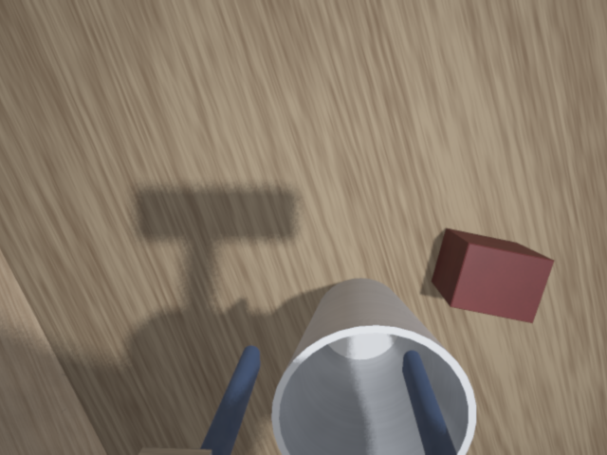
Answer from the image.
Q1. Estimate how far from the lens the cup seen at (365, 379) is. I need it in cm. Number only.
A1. 21.2

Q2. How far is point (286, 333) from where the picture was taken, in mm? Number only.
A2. 235

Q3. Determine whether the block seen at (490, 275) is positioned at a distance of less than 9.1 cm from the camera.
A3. no

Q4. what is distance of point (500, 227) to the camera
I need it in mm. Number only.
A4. 208

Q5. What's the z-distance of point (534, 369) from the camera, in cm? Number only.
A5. 22.3

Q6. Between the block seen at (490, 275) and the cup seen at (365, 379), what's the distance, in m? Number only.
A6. 0.098

